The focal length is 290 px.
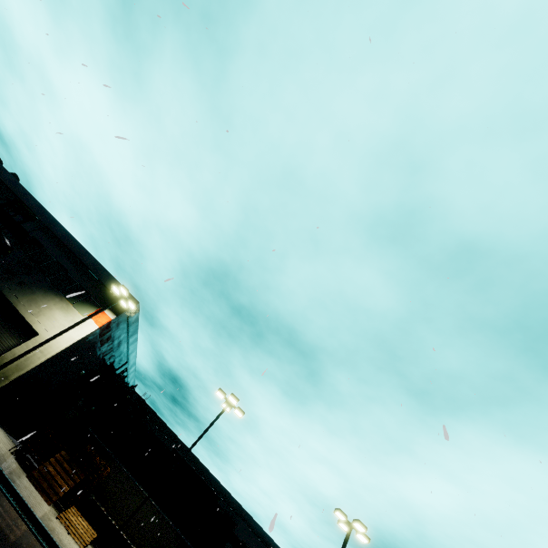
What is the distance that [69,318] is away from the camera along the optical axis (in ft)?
69.8

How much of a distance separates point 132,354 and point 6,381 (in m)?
13.0

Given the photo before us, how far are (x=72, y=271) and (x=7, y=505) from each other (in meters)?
17.6

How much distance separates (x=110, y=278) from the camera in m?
24.1

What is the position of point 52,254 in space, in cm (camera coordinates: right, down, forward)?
(-1869, -160, 2384)

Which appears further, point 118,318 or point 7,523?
point 118,318

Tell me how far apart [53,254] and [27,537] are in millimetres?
20595

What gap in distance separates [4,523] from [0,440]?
32.8ft

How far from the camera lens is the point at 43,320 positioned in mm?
20523

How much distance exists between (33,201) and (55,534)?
26.0 metres

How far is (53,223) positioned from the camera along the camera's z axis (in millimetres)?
25343

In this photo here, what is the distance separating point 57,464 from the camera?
15591 millimetres

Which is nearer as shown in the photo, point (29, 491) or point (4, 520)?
point (4, 520)

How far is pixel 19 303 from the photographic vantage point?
20.6 metres

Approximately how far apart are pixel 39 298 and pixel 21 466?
1114 cm

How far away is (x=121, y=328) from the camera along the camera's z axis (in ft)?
81.7

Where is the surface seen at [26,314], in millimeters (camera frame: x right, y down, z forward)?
(-17830, 2899, 20380)

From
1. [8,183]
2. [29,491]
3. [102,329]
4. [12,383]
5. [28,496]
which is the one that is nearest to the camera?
[28,496]

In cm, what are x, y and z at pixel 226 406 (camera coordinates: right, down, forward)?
(-346, 909, 1986)

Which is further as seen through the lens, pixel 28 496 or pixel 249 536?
pixel 249 536

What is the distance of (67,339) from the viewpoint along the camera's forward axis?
20181mm

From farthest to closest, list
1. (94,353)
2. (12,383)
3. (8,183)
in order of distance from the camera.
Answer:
(8,183) > (94,353) > (12,383)

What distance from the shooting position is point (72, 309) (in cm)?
2174
